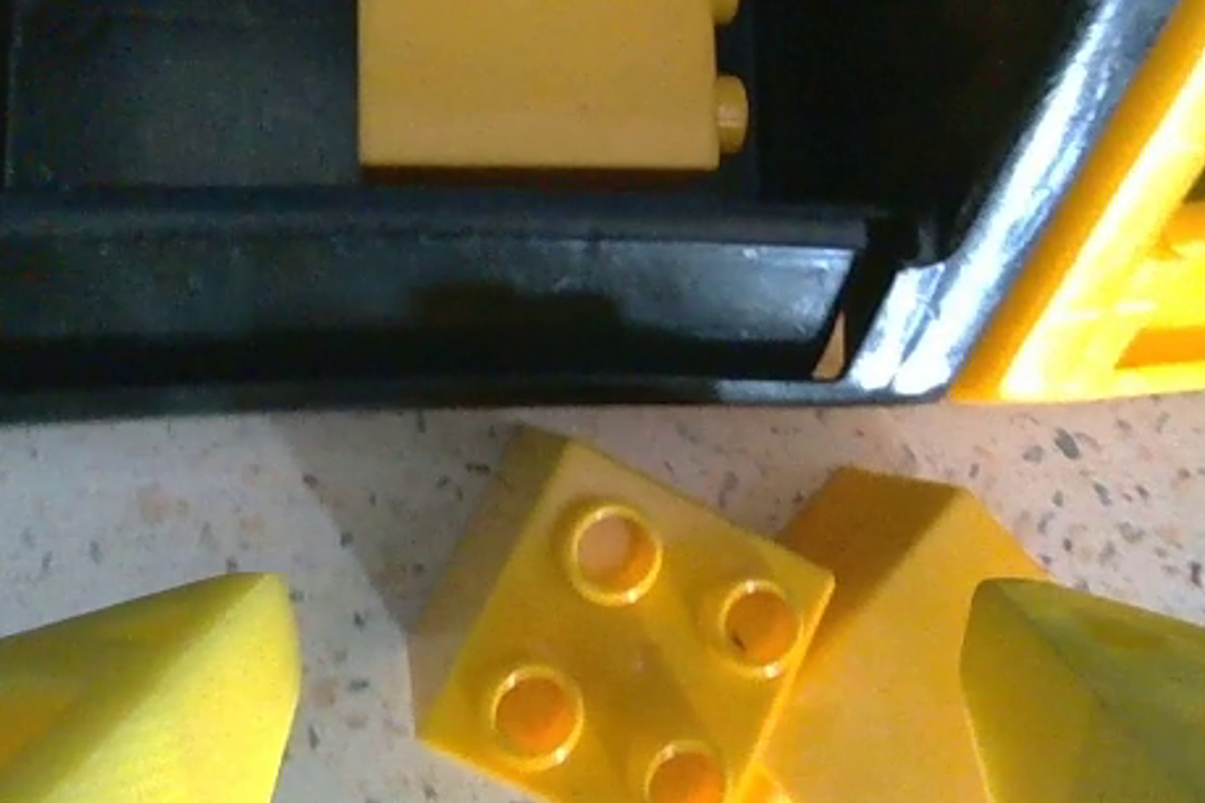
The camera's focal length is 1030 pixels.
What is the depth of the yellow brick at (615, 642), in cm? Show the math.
Actual size ≈ 3.1 cm
Endpoints: (539, 795), (687, 500)
Size in pixels = √((687 − 539)² + (795 − 500)²) = 330 px
Distance from the camera = focal length × actual size / size in pixels = 1030 × 3.1 / 330 = 9.7 cm
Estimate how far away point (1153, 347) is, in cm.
11.4
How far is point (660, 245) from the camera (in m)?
0.10
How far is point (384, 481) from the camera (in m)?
0.13
